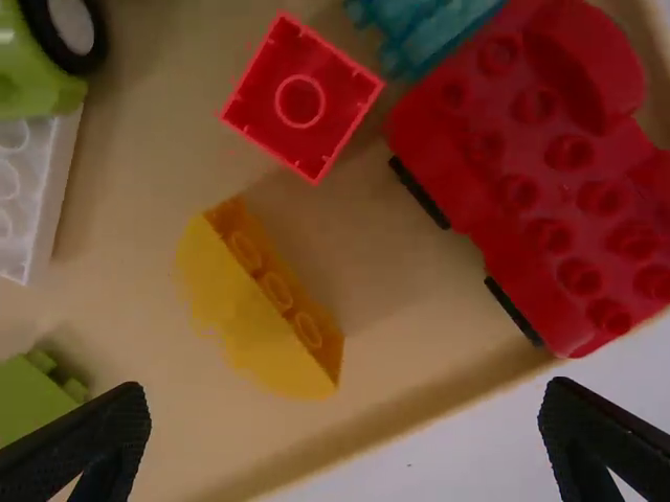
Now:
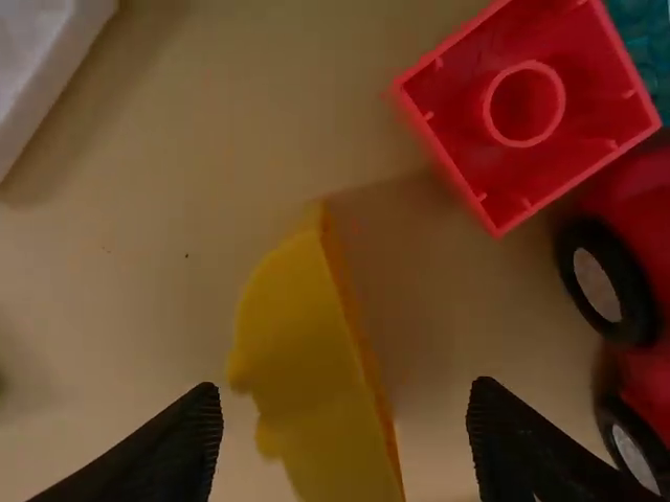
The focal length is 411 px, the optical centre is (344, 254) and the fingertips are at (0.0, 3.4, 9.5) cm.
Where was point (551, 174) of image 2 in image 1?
[337, 134]
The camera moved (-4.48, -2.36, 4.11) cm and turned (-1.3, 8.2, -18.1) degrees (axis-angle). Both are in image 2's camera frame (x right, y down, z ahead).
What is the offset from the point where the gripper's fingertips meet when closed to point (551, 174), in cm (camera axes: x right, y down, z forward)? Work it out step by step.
In image 1: (337, 134)
Lens distortion: small
With the camera's turn undone = (337, 134) rotated by (1.3, -8.2, 18.1) degrees = (318, 118)
Parallax in x = 318 - 551 = -233 px
Pixels from centre = 318 - 344 = -26 px
Depth = (focal length · move right - pixels from centre · move ahead) / parallax = (411 · (-4.48) - (-26) · 4.11) / (-233) = (-1841.28 - (-106.86)) / (-233) = -1734.42 / (-233) = 7.4 cm
Right of the camera = (x - centre x) · depth / focal length = (551 - 344) · 7.4 / 411 = 3.7 cm
Down from the camera = (y - centre y) · depth / focal length = (174 - 254) · 7.4 / 411 = -1.4 cm
Offset = (right, down, depth) - fingertips = (3.7, -1.4, 7.4) - (0.0, 3.4, 9.5) = (3.7, -4.8, -2.1) cm
Is that point where the fingertips would close? no
